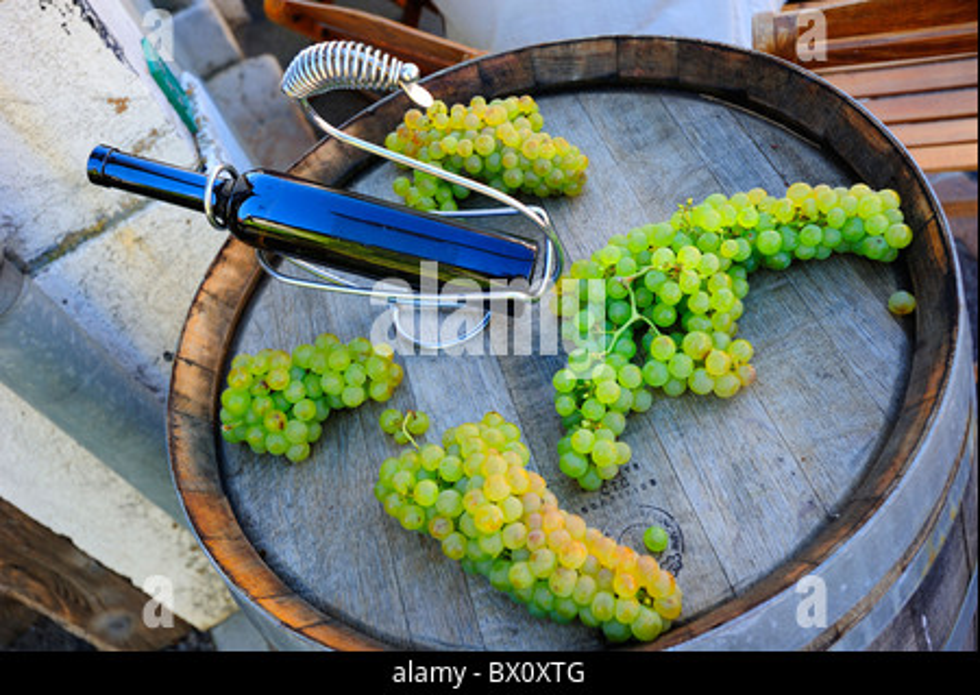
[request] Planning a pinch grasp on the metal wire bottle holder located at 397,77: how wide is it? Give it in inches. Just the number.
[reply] 5.0
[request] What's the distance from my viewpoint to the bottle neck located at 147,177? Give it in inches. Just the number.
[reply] 30.2
